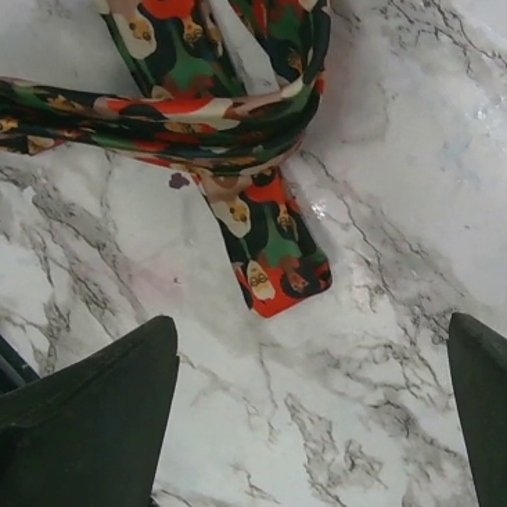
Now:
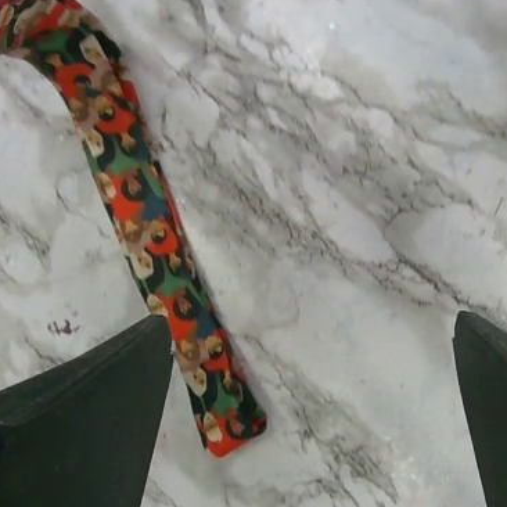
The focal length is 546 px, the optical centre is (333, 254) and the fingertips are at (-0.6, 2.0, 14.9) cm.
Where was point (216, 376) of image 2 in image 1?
[266, 211]
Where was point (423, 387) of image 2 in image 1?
out of view
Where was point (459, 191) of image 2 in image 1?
out of view
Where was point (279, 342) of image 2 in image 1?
[352, 165]
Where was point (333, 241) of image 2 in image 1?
[456, 14]
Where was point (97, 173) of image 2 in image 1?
out of view
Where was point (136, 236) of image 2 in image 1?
out of view
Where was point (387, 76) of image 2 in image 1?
out of view
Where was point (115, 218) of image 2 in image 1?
out of view
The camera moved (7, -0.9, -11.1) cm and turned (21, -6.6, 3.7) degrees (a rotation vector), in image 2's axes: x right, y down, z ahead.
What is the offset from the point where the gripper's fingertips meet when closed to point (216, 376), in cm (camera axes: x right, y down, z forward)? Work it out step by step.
Same point in image 1: (266, 211)
Lens distortion: small
Corrected for the turn = (266, 211) rotated by (-21, 6.6, -3.7) degrees = (332, 418)
Disparity in x = 332 - 216 = 116 px
Pixels from centre = 332 - 333 = -1 px
Depth = (focal length · move right - pixels from centre · move ahead) / disparity = (546 · 7 - (-1) · (-11.1)) / 116 = (3822 - 11.1) / 116 = 3810.9 / 116 = 32.9 cm
Right of the camera = (x - centre x) · depth / focal length = (216 - 333) · 32.9 / 546 = -7.0 cm
Down from the camera = (y - centre y) · depth / focal length = (376 - 254) · 32.9 / 546 = 7.4 cm
Offset = (right, down, depth) - fingertips = (-7.0, 7.4, 32.9) - (-0.6, 2.0, 14.9) = (-6.4, 5.4, 18.0) cm
Between the fingers? no
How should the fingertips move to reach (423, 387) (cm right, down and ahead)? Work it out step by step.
Same point in image 1: out of view, so can't triangulate
Estimated depth ≈ 32.2 cm
Right of the camera = (x - centre x) · depth / focal length = (423 - 333) · 32.2 / 546 = 5.3 cm
Down from the camera = (y - centre y) · depth / focal length = (387 - 254) · 32.2 / 546 = 7.8 cm
Offset = (right, down, depth) - fingertips = (5.3, 7.8, 32.2) - (-0.6, 2.0, 14.9) = (5.9, 5.8, 17.3) cm
Between the fingers? no
